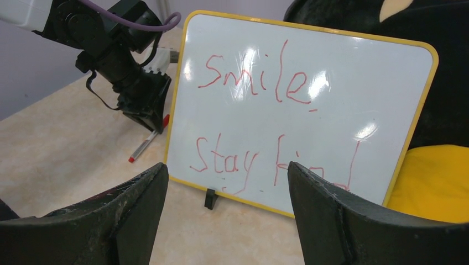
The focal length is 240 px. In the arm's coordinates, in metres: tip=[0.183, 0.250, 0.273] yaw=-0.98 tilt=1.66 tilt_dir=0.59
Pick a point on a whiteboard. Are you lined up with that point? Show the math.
Whiteboard: pixel (303, 94)
Going straight down, the gripper lands: below the image
Gap right in the image: about 0.103 m
Gap up in the image: about 0.190 m
Image right, in the arm's axes = (cos(yaw), sin(yaw)) = (cos(-0.98), sin(-0.98)) = (0.557, -0.830)
Image up, in the arm's axes = (-sin(yaw), cos(yaw)) = (0.830, 0.557)
Move = gap right * image right + gap up * image up = 0.103 * (0.557, -0.830) + 0.190 * (0.830, 0.557) = (0.215, 0.020) m
Target = tip + move = (0.183, 0.250) + (0.215, 0.020) = (0.398, 0.270) m
Distance to move = sqrt(0.215^2 + 0.020^2) = 0.216 m
Lined up (within 0.02 m)? 0.216 >= 0.02, so no
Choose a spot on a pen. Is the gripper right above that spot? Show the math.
Pen: pixel (139, 151)
Going straight down, the gripper lands: below the image
Gap right in the image: about -0.189 m
Gap up in the image: about 0.229 m
Image right, in the arm's axes = (cos(yaw), sin(yaw)) = (cos(-0.98), sin(-0.98)) = (0.557, -0.830)
Image up, in the arm's axes = (-sin(yaw), cos(yaw)) = (0.830, 0.557)
Move = gap right * image right + gap up * image up = -0.189 * (0.557, -0.830) + 0.229 * (0.830, 0.557) = (0.085, 0.284) m
Target = tip + move = (0.183, 0.250) + (0.085, 0.284) = (0.268, 0.534) m
Distance to move = sqrt(0.085^2 + 0.284^2) = 0.296 m
Lined up (within 0.02 m)? 0.296 >= 0.02, so no
